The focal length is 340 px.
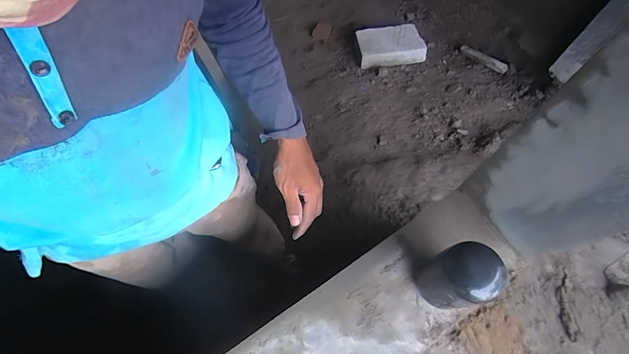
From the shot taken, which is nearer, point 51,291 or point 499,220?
point 499,220

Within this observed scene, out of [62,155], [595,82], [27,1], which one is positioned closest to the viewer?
[27,1]

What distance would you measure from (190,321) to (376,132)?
108.0 cm

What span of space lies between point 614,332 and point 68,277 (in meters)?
1.707

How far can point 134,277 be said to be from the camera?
2.210 ft

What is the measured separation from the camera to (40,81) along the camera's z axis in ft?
0.685

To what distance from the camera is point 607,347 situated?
1.199 m

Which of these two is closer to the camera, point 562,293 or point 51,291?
point 51,291

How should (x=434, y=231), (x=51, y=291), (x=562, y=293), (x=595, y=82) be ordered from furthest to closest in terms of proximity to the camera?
1. (x=562, y=293)
2. (x=51, y=291)
3. (x=434, y=231)
4. (x=595, y=82)

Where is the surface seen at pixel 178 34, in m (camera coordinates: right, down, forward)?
(-0.107, -0.112, 0.269)

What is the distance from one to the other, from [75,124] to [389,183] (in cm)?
123.8

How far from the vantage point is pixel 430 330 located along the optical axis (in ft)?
1.471

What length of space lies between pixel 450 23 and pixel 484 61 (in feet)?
0.980

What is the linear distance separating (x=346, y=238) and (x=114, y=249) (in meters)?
0.928

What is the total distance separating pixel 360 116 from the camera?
160.3 cm

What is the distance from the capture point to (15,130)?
222 mm

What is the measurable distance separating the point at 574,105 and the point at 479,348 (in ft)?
4.007

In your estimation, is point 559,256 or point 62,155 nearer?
point 62,155

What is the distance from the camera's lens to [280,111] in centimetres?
50.4

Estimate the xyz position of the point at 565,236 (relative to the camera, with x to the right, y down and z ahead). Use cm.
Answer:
(29.0, 6.8, 39.2)

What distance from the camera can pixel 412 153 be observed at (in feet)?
4.825

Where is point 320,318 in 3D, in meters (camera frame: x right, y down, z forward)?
(0.008, 0.189, 0.453)

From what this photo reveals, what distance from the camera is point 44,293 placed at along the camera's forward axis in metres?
0.699
